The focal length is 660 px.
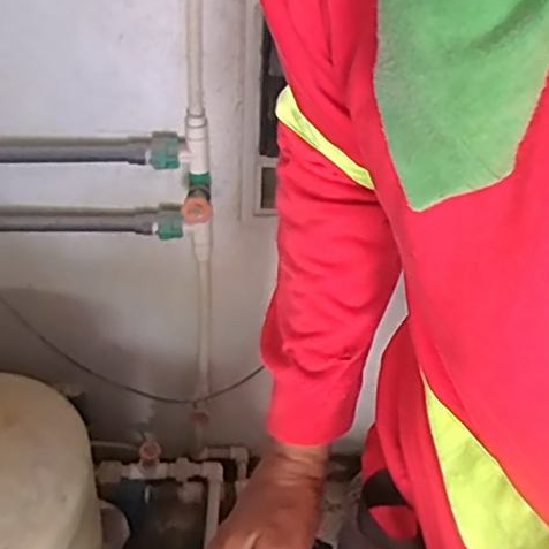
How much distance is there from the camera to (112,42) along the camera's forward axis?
1181 millimetres

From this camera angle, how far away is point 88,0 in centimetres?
114.8

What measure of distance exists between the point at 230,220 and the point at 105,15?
485mm

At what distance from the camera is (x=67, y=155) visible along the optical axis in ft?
4.210

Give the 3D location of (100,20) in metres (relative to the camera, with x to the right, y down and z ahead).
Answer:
(-0.310, -0.459, 1.161)

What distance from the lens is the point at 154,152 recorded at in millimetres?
1268

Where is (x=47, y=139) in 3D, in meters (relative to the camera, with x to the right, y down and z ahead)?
(-0.423, -0.258, 1.252)

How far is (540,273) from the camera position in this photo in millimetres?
187

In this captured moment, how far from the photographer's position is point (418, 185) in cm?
17.7

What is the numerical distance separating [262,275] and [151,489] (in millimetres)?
551

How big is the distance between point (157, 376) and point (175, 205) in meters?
0.428

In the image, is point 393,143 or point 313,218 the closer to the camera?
point 393,143

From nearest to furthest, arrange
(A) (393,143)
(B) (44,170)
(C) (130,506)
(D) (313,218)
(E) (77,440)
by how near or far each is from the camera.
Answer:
1. (A) (393,143)
2. (D) (313,218)
3. (E) (77,440)
4. (B) (44,170)
5. (C) (130,506)

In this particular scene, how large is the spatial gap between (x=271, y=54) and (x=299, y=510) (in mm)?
888

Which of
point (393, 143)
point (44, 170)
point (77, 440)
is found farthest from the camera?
point (44, 170)

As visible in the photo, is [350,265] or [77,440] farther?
[77,440]

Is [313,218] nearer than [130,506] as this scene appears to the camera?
Yes

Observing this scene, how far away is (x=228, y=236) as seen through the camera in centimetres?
144.3

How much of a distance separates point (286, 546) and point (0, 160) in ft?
3.530

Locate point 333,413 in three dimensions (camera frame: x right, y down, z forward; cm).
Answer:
(4.0, 9.0, 44.7)

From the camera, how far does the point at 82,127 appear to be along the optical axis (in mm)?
1257

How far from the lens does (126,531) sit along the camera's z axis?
156.4cm

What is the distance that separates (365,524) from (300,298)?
0.141 meters
